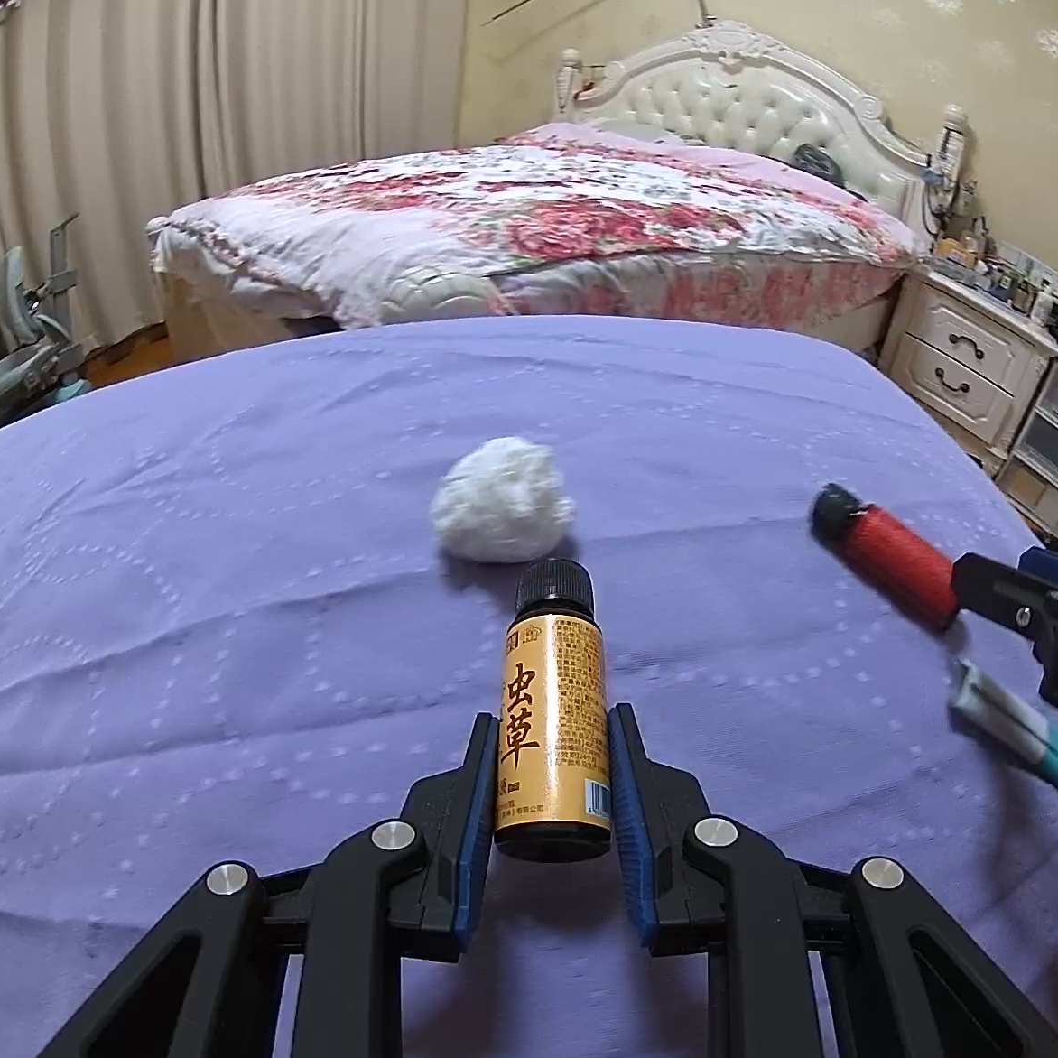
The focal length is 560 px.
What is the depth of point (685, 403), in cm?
26.0
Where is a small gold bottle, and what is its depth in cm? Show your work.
Pixel: (552, 709)
Edge pixels: (501, 710), (607, 710)
Size in the image = 607 − 501 = 106 px
Actual size ≈ 2.2 cm
Distance = focal length × actual size / size in the image = 560 × 2.2 / 106 = 11.6 cm
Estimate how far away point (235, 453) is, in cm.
22.1
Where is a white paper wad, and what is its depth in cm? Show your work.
Pixel: (502, 515)
Edge pixels: (433, 526), (563, 483)
Size in the image = √((563 − 433)² + (526 − 483)²) = 137 px
Actual size ≈ 4.2 cm
Distance = focal length × actual size / size in the image = 560 × 4.2 / 137 = 17.2 cm
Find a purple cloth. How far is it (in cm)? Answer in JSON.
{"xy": [184, 618], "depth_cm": 15.8}
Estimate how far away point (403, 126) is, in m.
2.024
